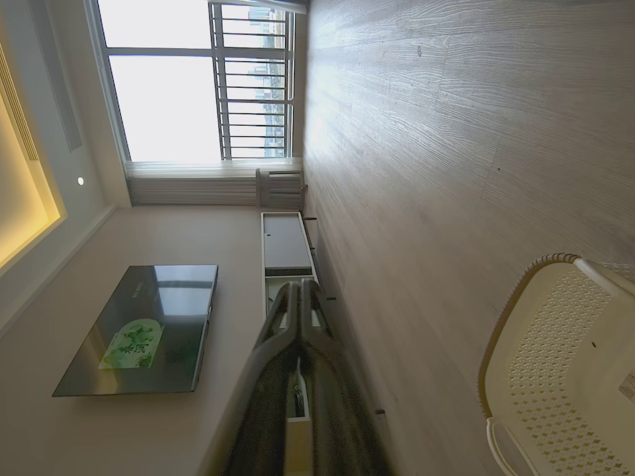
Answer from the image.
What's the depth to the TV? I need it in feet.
About 7 ft
